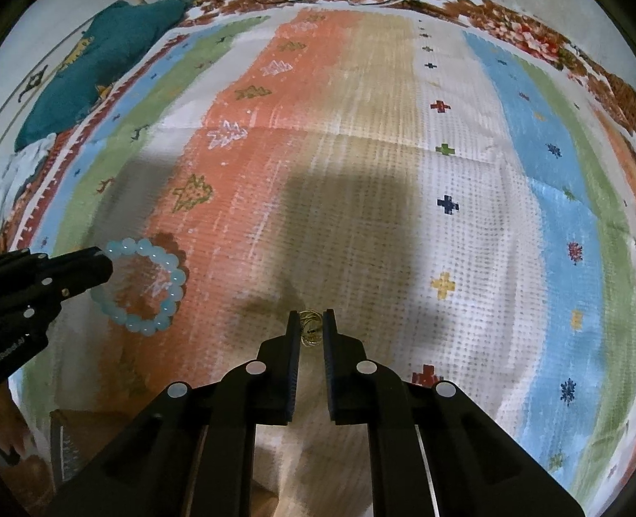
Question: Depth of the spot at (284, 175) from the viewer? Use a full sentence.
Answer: As far as I can tell, the spot at (284, 175) is 0.181 metres from the camera.

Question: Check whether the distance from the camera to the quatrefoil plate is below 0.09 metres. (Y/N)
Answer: I don't see a quatrefoil plate.

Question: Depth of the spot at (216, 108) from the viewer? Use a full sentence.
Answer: The distance from the camera to the spot at (216, 108) is 0.223 metres.

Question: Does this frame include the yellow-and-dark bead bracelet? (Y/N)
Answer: N

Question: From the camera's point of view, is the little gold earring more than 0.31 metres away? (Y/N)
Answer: N

